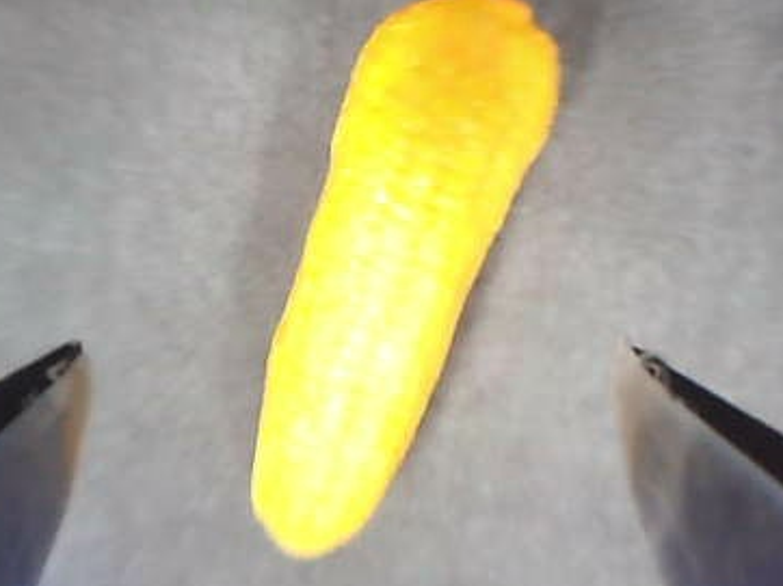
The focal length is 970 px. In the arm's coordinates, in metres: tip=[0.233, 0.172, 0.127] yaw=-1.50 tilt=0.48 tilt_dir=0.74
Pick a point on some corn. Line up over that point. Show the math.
Corn: pixel (403, 249)
Where the gripper would land: (517, 306)
Offset right in the image ~ -0.019 m
Offset up in the image ~ 0.015 m
Image right, in the arm's axes = (cos(yaw), sin(yaw)) = (cos(-1.50), sin(-1.50)) = (0.071, -0.997)
Image up, in the arm's axes = (-sin(yaw), cos(yaw)) = (0.997, 0.071)
Move = offset right * image right + offset up * image up = -0.019 * (0.071, -0.997) + 0.015 * (0.997, 0.071) = (0.014, 0.020) m
Goal = tip + move = (0.233, 0.172) + (0.014, 0.020) = (0.247, 0.192) m
Distance to move = sqrt(0.014**2 + 0.020**2) = 0.024 m
Lined up already (within 0.02 m)? 0.024 >= 0.02, so no
